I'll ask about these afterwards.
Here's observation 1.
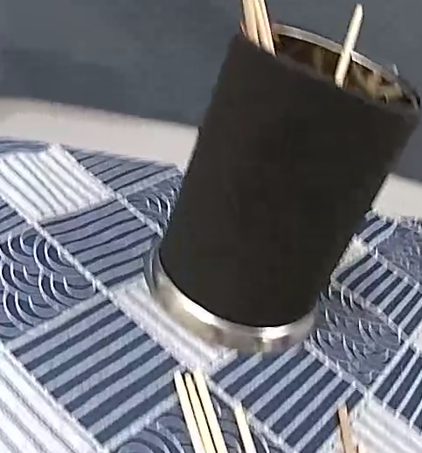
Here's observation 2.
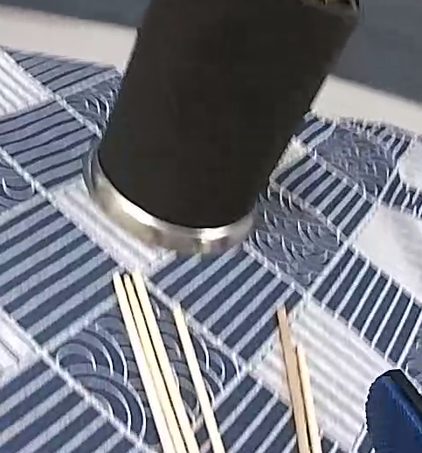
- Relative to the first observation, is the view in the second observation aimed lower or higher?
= lower
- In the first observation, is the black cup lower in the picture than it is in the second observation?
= yes
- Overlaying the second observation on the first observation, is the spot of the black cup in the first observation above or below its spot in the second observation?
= below
